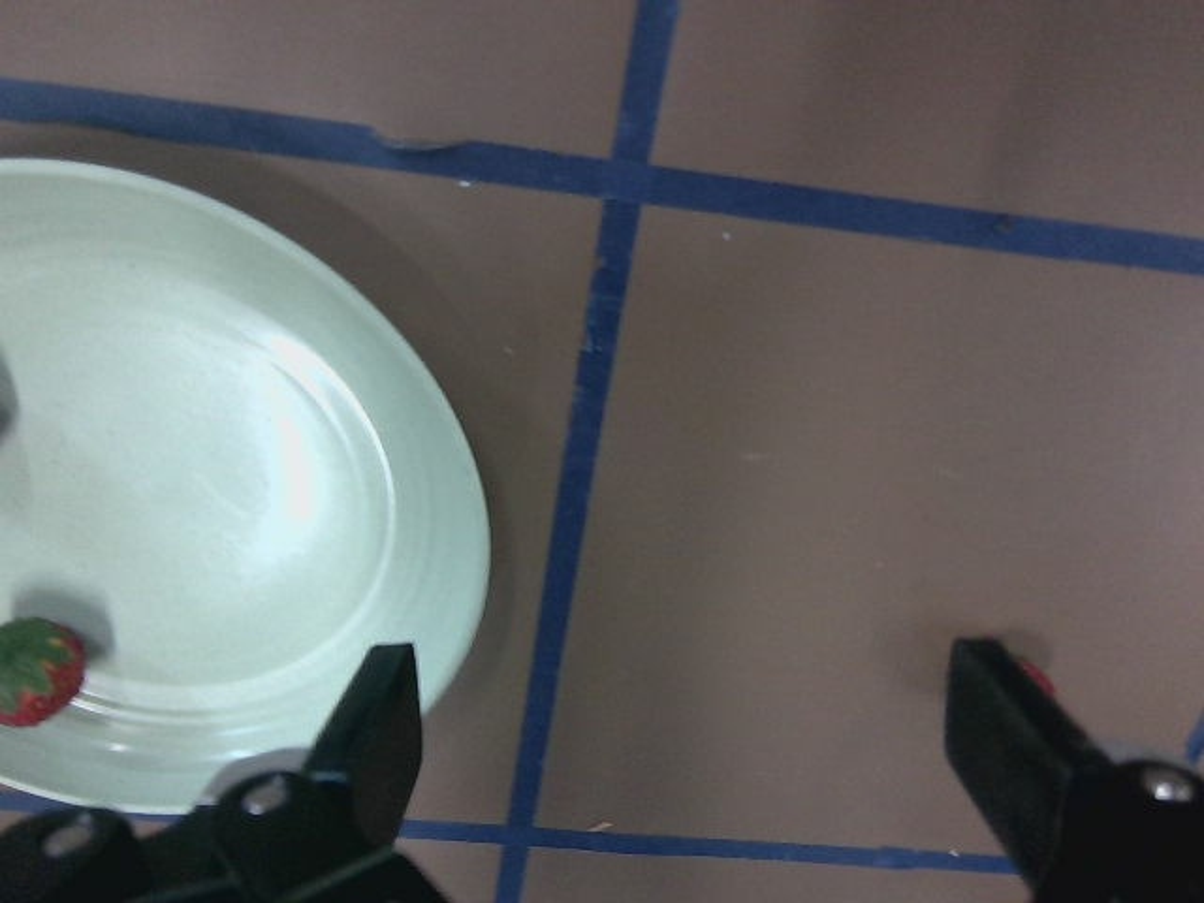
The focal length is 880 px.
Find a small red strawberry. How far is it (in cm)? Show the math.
Location: (40, 649)
Edge pixels: (42, 619), (42, 719)
Size in the image = 719 − 619 = 100 px
Real size ≈ 2.8 cm
Distance = focal length × real size / size in the image = 880 × 2.8 / 100 = 24.6 cm
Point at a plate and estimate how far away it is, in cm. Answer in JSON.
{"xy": [245, 503], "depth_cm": 24.8}
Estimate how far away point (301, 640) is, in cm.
26.8
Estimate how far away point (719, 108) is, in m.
0.214
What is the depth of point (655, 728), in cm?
30.1
